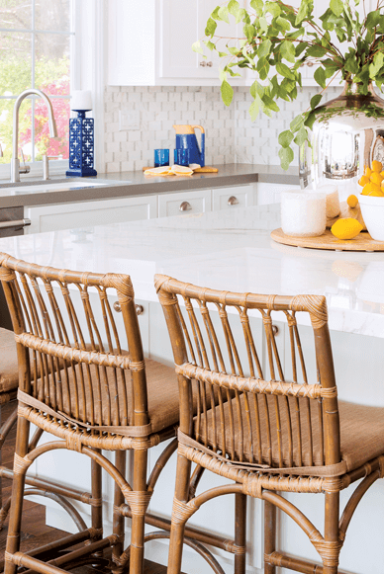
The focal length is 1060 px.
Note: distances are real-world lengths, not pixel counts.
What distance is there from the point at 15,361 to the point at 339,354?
84 cm

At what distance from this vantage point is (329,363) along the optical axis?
6.53 ft

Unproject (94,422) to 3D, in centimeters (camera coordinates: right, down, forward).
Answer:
(-22, 30, 239)

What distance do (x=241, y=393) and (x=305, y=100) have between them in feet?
14.1

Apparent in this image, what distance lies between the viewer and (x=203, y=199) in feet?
17.8

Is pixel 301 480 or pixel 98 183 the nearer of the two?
pixel 301 480

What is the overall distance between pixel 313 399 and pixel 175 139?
397 centimetres

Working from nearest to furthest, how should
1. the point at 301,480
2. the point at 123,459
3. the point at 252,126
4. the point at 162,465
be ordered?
the point at 301,480 < the point at 162,465 < the point at 123,459 < the point at 252,126

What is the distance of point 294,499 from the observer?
8.78 ft

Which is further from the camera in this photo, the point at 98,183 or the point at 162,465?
the point at 98,183

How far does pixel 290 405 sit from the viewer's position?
2208 millimetres

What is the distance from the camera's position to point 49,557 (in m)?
3.01

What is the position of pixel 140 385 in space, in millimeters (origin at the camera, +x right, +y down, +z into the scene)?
(-112, 212, 2296)

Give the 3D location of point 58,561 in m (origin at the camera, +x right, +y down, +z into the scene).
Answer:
(-0.34, 0.70, 2.76)

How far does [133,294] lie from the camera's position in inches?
86.4

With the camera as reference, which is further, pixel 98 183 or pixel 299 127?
pixel 98 183

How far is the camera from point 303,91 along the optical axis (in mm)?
6159

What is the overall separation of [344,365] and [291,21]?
3.51 feet

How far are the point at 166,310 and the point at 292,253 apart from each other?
2.50 ft

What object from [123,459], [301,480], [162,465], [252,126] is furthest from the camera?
[252,126]

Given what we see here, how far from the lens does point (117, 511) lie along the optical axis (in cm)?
288

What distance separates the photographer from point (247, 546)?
275 centimetres

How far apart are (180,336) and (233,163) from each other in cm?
443
